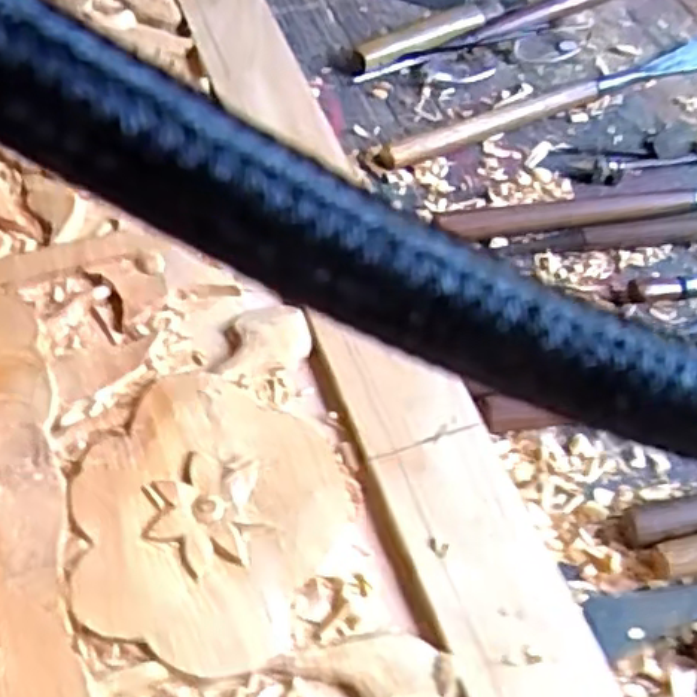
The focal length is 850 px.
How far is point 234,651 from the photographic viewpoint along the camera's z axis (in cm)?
30.2

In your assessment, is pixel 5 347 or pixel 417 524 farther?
pixel 5 347

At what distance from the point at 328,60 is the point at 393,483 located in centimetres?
35.6

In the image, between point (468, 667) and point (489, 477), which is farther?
point (489, 477)

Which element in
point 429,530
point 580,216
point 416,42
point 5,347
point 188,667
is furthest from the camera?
point 416,42

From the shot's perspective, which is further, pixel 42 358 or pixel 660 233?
pixel 660 233

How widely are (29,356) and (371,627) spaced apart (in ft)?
0.60

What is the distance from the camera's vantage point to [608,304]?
18.41 inches

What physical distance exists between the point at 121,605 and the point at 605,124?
41.6 centimetres

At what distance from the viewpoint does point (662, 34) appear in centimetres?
59.4

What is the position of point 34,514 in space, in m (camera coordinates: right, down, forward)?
(-0.118, 0.062, 0.327)

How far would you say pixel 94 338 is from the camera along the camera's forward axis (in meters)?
0.38

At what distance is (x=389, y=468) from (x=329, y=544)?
0.04 meters

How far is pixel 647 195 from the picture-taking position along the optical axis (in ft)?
1.64

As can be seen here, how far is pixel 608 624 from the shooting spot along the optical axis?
0.36m

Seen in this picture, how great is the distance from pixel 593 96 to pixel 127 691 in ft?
1.47

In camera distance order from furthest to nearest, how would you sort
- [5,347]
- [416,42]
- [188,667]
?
[416,42] > [5,347] > [188,667]

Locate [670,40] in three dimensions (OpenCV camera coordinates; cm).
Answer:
(22.9, -21.8, 59.2)

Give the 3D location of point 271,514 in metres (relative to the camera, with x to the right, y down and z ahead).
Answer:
(-0.029, 0.064, 0.331)

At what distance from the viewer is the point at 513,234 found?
1.580 ft

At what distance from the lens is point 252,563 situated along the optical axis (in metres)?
0.32

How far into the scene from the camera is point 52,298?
1.273 ft

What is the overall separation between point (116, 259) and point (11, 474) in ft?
0.37
